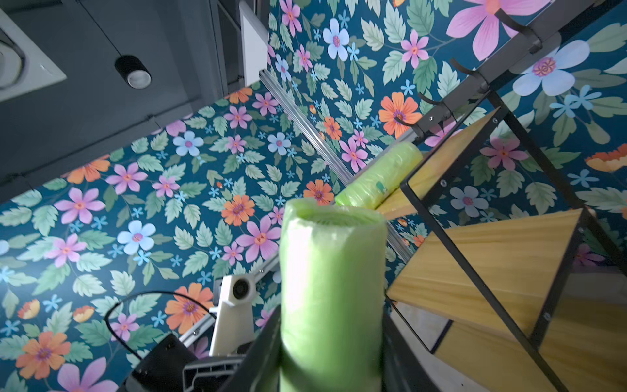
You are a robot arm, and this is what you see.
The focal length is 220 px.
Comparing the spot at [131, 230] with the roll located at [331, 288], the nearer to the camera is the roll located at [331, 288].
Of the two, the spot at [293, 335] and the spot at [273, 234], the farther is the spot at [273, 234].
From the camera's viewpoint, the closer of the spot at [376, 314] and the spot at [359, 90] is the spot at [376, 314].
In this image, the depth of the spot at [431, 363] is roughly forty-eight centimetres.
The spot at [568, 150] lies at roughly thirty-seven centimetres from the camera.
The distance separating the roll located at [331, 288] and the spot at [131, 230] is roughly seventy-six centimetres.
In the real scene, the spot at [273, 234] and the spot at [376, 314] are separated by sixty-nine centimetres, point to point.
